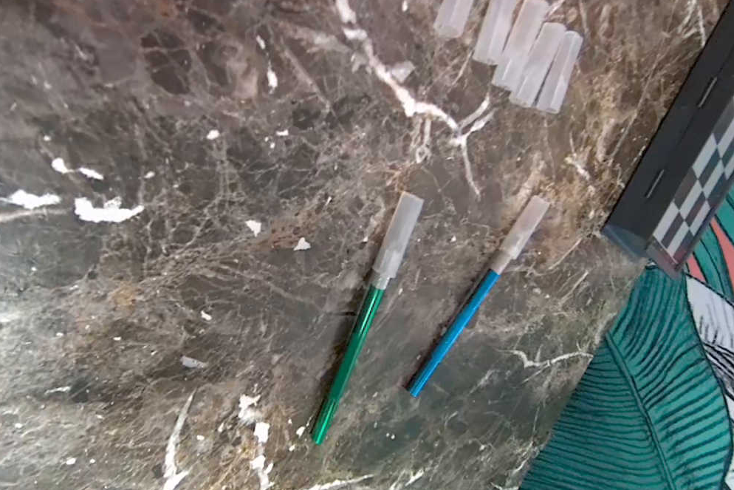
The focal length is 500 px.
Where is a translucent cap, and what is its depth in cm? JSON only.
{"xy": [406, 211], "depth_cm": 24.6}
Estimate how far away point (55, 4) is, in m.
0.134
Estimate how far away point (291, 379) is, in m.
0.257
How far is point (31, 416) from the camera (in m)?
0.178
